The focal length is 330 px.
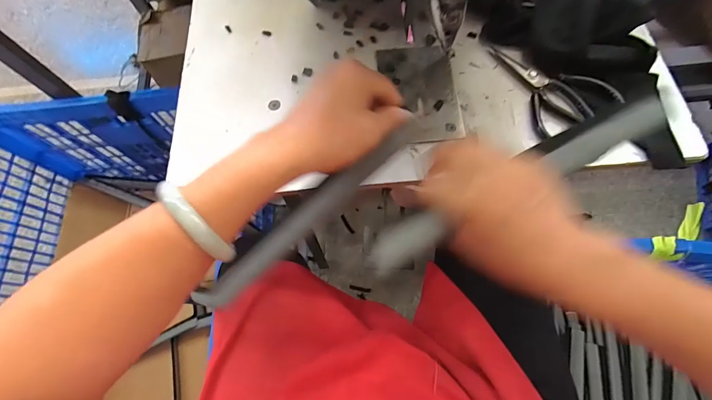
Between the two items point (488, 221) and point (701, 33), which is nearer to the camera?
point (488, 221)

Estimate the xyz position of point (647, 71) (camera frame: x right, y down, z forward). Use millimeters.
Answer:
(341, -150, 391)

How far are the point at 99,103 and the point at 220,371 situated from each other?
726mm

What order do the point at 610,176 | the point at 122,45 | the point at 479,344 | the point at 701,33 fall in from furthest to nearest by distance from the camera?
the point at 122,45
the point at 701,33
the point at 610,176
the point at 479,344

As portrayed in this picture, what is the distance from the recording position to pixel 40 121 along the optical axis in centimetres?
81.7

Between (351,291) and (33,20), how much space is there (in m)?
1.748

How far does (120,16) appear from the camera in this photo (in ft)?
4.626

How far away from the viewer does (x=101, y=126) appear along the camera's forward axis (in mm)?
866

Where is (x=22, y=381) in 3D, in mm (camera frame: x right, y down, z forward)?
(-177, 96, 177)

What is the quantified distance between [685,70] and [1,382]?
181.4 cm

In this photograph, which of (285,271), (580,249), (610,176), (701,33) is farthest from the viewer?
(701,33)

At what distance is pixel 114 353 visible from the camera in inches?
8.60

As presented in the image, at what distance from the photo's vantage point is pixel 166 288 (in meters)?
0.229

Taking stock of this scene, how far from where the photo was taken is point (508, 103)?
15.66 inches

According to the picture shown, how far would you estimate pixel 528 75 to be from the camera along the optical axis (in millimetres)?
400

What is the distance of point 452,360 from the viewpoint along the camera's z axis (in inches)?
15.23

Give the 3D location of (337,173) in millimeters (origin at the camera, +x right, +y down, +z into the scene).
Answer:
(-18, -26, 323)

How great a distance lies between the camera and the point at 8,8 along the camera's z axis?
1407mm

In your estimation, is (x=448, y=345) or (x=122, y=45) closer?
(x=448, y=345)

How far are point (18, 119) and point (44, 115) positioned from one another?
0.209 feet

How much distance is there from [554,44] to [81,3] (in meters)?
1.908

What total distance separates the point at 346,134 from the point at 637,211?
1.123 meters

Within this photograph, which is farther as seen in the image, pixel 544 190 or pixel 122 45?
pixel 122 45
